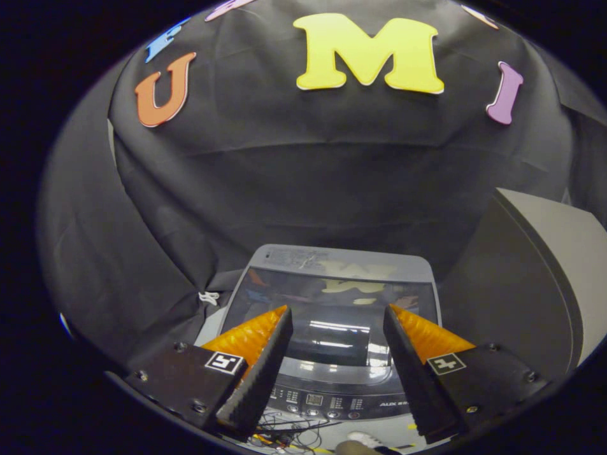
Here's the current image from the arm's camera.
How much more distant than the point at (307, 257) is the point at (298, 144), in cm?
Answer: Estimated 12.4 centimeters.
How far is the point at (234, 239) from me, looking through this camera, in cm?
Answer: That's 82.0 centimeters.
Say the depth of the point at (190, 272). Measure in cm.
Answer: The depth is 95.9 centimeters.
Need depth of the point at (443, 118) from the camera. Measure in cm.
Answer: I'd estimate 36.9 centimeters.
